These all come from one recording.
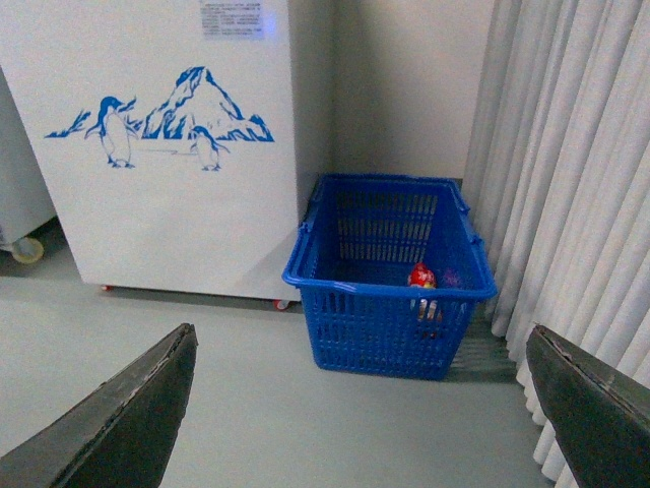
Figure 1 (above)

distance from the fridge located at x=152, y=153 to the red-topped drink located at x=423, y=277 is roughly 61.1 centimeters
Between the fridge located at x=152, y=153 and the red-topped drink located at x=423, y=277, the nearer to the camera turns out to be the fridge.
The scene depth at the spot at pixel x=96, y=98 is 69.7 centimeters.
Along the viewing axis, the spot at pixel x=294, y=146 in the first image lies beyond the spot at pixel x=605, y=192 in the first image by 21.1 centimeters.
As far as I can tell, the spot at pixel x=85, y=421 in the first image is 6.8 centimeters from the camera.
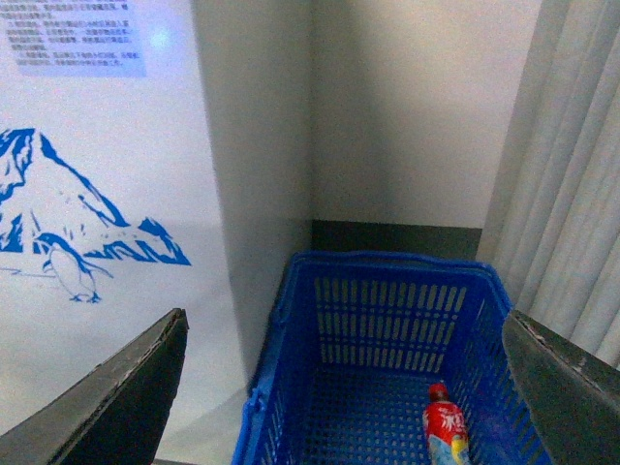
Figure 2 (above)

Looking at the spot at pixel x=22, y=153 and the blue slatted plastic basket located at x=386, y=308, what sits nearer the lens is the spot at pixel x=22, y=153.
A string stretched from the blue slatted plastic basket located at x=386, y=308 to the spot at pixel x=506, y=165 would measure 35.9 centimeters.
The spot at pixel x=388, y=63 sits 66.2 centimeters from the camera.
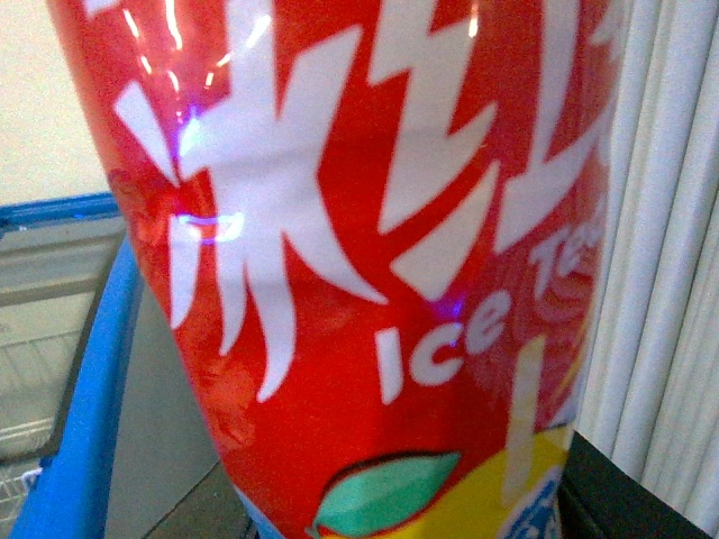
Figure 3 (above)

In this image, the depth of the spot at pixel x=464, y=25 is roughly 4.9 centimeters.
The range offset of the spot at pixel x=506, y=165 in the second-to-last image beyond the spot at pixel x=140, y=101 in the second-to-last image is 46.8 centimeters.
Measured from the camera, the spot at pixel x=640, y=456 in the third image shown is 44.9 centimeters away.
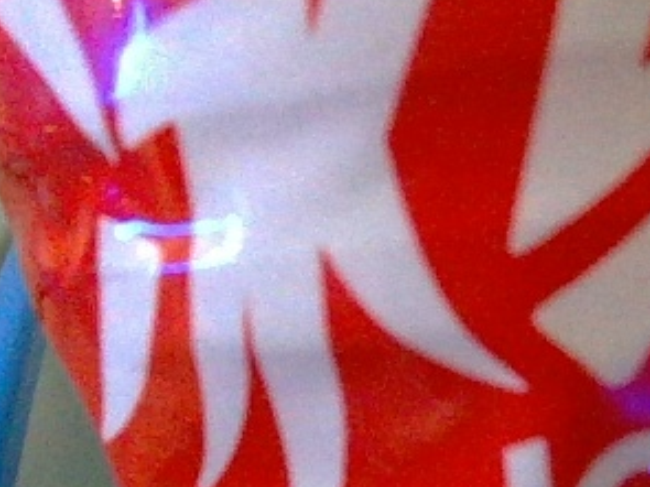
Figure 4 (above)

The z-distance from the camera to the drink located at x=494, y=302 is 4.9 centimeters.
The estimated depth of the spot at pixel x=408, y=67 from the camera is 4.8 centimeters.
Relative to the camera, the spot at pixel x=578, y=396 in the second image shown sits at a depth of 7.5 centimeters.
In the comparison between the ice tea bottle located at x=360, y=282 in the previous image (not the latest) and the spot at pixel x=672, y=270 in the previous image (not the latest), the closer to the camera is the ice tea bottle located at x=360, y=282 in the previous image (not the latest).
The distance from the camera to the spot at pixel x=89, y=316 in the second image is 37.8 centimeters.
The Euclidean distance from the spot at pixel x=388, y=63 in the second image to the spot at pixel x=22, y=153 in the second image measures 56.5 centimeters.
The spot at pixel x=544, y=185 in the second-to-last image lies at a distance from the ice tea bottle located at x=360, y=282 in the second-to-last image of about 2.7 centimeters.
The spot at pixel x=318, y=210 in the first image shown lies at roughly 83.1 centimeters from the camera.
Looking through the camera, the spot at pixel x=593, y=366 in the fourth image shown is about 4.9 centimeters away.
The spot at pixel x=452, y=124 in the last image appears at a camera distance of 4.8 centimeters.
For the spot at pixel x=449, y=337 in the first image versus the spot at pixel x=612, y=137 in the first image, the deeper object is the spot at pixel x=449, y=337 in the first image.
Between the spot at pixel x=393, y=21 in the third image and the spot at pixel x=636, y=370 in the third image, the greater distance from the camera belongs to the spot at pixel x=636, y=370 in the third image.
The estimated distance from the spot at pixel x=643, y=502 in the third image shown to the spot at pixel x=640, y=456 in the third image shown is 48.2 centimeters.
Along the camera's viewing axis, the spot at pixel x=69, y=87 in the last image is 5.4 centimeters out.
